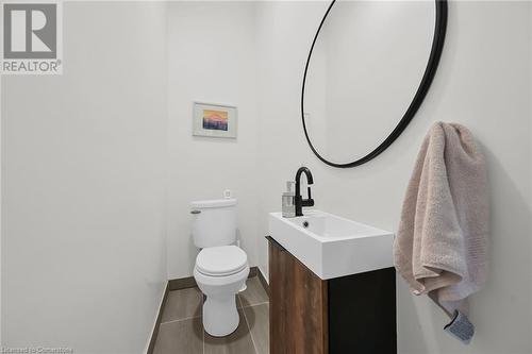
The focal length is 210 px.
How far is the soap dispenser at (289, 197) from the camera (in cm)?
101.2
